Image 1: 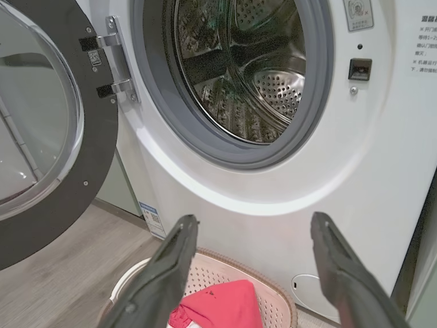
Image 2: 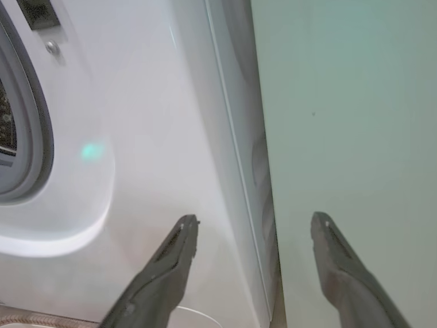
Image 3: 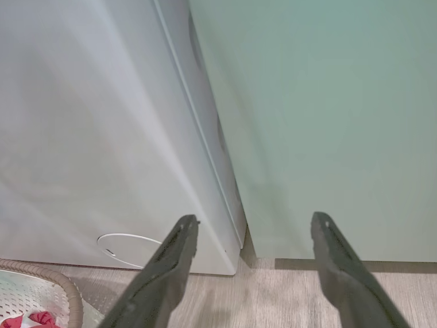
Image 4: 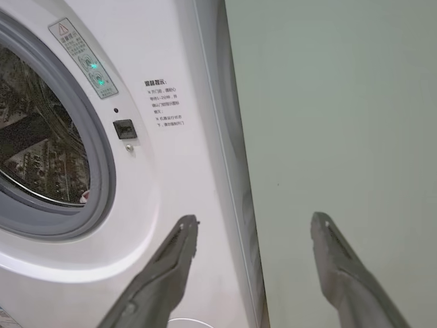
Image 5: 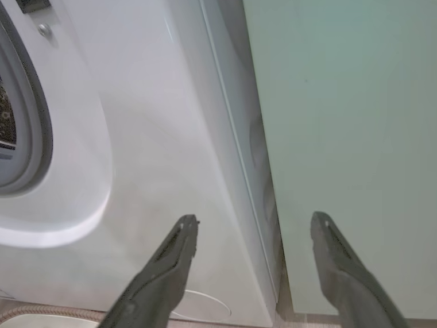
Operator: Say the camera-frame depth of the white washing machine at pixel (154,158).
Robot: The white washing machine at pixel (154,158) appears at a camera distance of 9.2 inches.
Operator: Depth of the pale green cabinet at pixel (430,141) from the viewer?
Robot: Seen from the camera, the pale green cabinet at pixel (430,141) lies at a depth of 6.9 inches.
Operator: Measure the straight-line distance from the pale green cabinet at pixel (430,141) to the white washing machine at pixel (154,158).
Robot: The actual distance between the pale green cabinet at pixel (430,141) and the white washing machine at pixel (154,158) is close to 8.0 inches.
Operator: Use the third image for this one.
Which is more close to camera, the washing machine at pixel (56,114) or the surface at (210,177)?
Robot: In the comparison between the washing machine at pixel (56,114) and the surface at (210,177), the closer to the camera is the washing machine at pixel (56,114).
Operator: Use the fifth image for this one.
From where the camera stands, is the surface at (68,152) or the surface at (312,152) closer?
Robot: Between the surface at (68,152) and the surface at (312,152), the one closer to the camera is the surface at (312,152).
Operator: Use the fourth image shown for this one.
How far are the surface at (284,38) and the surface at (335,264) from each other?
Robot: Going straight from the surface at (284,38) to the surface at (335,264) covers 8.6 inches.
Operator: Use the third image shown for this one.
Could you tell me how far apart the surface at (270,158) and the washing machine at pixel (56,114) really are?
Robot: Between the surface at (270,158) and the washing machine at pixel (56,114), the distance is 5.6 inches.
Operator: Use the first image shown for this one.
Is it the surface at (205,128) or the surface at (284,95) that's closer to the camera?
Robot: Comparing how far the surface at (205,128) and the surface at (284,95) are from the camera, the nearer is the surface at (205,128).
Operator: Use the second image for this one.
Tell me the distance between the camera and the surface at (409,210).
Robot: The z-distance from the camera to the surface at (409,210) is 7.6 inches.
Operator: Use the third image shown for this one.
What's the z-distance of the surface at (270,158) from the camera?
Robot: From the lens, the surface at (270,158) is about 7.7 inches away.
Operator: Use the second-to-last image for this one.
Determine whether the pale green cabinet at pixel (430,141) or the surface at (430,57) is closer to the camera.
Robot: The pale green cabinet at pixel (430,141) and the surface at (430,57) differ in depth, and the closer of them is the surface at (430,57).
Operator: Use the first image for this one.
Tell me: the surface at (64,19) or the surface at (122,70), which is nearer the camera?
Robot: Of the surface at (64,19) and the surface at (122,70), nearest the camera position is the surface at (64,19).
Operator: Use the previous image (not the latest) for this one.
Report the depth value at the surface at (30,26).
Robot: The distance between the camera and the surface at (30,26) comes out to 12.0 inches.
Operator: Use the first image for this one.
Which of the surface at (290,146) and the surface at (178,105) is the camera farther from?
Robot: Seen from the camera, of the surface at (290,146) and the surface at (178,105) the further one is the surface at (178,105).
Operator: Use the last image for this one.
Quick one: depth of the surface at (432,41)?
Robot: The range from the camera to the surface at (432,41) is 5.5 inches.
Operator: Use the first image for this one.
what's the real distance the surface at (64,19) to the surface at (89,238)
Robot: The surface at (89,238) lies at a distance from the surface at (64,19) of about 25.5 inches.
